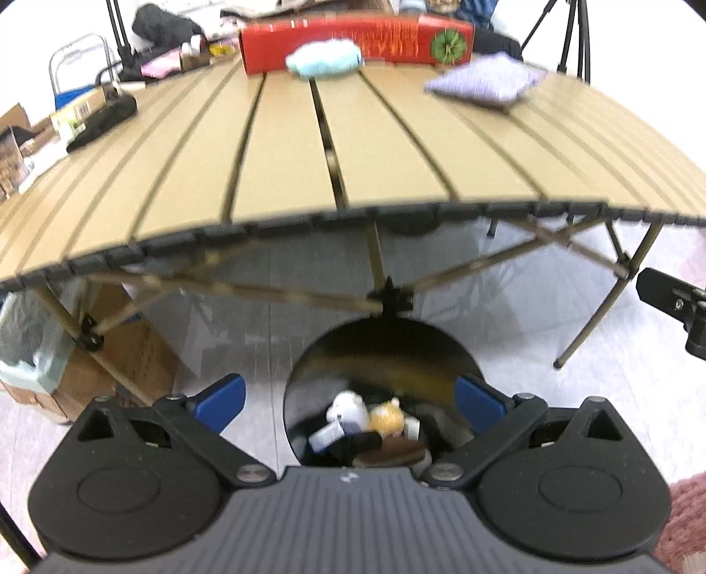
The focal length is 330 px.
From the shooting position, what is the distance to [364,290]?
0.754m

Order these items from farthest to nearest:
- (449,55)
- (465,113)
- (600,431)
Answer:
1. (449,55)
2. (465,113)
3. (600,431)

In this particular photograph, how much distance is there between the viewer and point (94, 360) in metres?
0.363

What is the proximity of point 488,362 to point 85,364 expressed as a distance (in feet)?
2.351

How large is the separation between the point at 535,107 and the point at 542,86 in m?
0.169

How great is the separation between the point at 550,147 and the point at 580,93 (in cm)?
38.6

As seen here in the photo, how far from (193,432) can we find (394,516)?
2.11 inches

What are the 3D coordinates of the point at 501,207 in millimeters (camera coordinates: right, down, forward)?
(81, -47, 159)

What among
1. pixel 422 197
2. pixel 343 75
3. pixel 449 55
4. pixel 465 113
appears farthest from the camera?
pixel 449 55

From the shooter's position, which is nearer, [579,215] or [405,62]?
[579,215]

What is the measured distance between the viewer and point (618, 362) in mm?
596

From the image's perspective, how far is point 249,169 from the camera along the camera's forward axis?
0.186m

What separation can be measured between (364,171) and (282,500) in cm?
16.7

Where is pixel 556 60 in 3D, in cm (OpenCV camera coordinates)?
(88.1, -100.9, 92.8)

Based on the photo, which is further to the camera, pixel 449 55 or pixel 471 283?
pixel 471 283

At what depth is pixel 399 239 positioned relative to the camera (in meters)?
0.860

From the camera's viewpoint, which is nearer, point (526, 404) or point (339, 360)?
point (526, 404)

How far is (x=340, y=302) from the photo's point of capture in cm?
32.7

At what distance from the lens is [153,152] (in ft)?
0.732

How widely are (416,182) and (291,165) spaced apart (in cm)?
7.5

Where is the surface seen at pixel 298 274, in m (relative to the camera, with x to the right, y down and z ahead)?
(-0.126, -0.052, 0.793)

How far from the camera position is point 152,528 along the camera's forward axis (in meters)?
0.037

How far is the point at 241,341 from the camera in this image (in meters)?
0.680
